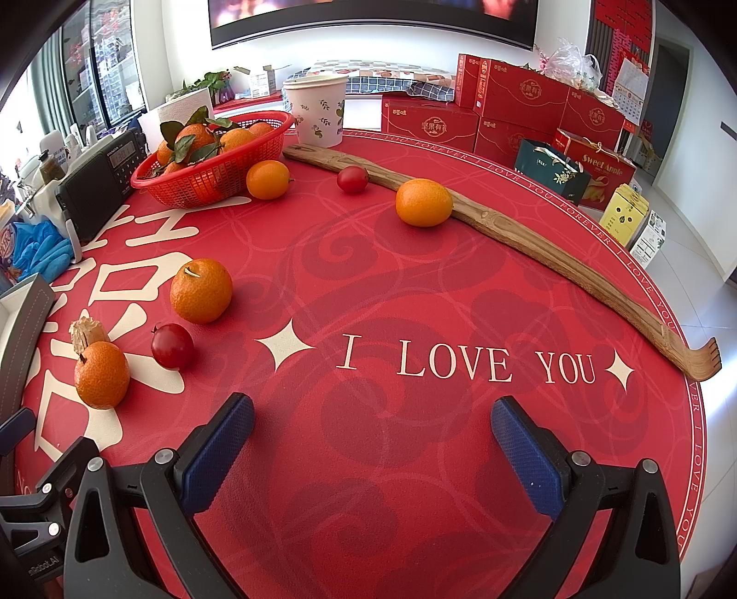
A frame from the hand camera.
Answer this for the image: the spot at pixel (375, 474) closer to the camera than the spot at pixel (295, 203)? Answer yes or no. yes
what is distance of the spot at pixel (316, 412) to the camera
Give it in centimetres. 11.1
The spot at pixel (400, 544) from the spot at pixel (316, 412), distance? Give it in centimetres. 6.4
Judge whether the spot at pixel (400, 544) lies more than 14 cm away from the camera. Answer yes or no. no
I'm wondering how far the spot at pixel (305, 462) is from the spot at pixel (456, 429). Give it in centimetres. 6.2
